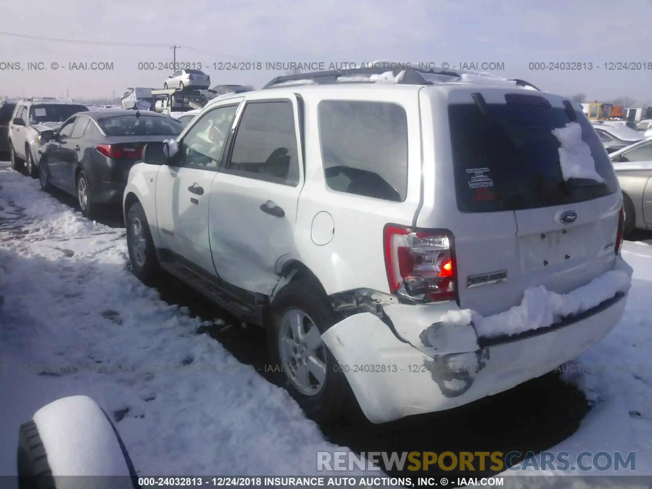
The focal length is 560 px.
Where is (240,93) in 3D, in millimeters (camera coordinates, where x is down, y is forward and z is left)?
(-1155, 4266, 651)

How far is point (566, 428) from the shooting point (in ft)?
10.8

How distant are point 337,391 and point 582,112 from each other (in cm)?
223

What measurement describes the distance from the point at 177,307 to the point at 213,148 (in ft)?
5.09

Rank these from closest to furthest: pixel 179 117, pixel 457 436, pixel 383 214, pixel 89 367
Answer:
pixel 383 214, pixel 457 436, pixel 89 367, pixel 179 117

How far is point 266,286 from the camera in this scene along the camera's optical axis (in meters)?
3.62

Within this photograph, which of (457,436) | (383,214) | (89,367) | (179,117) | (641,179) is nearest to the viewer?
(383,214)

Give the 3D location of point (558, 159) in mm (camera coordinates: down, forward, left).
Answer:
(-457, 2996, -1249)

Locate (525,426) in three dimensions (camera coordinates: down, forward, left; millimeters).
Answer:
(1088, 3334, -1193)

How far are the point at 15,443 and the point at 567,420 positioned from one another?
10.3 ft

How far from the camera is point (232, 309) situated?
395 cm

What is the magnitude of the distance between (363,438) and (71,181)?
7.23 meters

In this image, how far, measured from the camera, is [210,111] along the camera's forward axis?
455cm

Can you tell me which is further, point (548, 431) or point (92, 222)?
point (92, 222)

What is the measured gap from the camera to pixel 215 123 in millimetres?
4426

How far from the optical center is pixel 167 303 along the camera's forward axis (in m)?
5.16

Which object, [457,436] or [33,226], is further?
[33,226]

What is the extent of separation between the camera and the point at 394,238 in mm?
2615

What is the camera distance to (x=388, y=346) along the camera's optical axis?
8.63 feet

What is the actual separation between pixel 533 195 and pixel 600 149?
880mm

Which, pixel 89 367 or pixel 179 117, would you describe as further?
pixel 179 117

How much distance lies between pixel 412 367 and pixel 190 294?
11.0 feet

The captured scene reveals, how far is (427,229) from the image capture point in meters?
2.53
